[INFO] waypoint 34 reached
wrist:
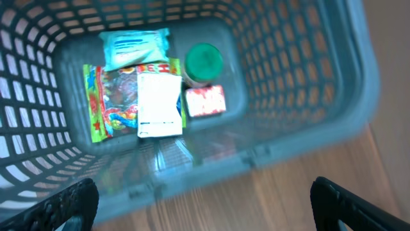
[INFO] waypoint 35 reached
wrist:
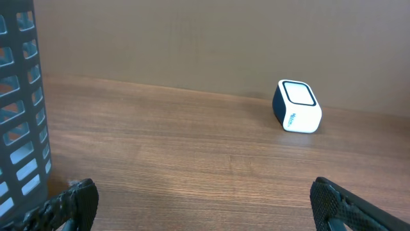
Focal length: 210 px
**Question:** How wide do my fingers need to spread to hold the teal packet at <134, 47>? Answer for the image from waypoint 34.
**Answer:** In reality, the teal packet at <134, 47> is 6.2 centimeters wide.

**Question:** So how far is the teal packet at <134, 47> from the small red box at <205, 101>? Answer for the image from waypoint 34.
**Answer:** The distance from the teal packet at <134, 47> to the small red box at <205, 101> is 16.5 centimeters.

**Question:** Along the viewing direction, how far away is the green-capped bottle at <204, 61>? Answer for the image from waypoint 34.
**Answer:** The distance from the camera to the green-capped bottle at <204, 61> is 36.0 centimeters.

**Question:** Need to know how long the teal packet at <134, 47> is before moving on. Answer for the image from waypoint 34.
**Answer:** The overall length of the teal packet at <134, 47> works out to 11.6 centimeters.

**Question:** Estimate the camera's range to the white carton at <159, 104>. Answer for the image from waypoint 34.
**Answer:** The photo places the white carton at <159, 104> at a depth of 37.3 centimeters.

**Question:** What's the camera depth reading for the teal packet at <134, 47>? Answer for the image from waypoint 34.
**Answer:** The camera sees the teal packet at <134, 47> at a depth of 37.8 centimeters.

